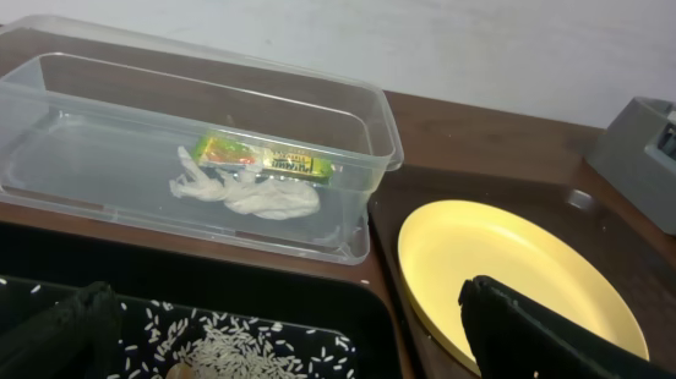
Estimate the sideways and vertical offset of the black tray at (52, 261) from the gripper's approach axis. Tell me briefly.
Go 144 mm to the left and 91 mm down.

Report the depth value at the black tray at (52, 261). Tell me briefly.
About 242 mm from the camera.

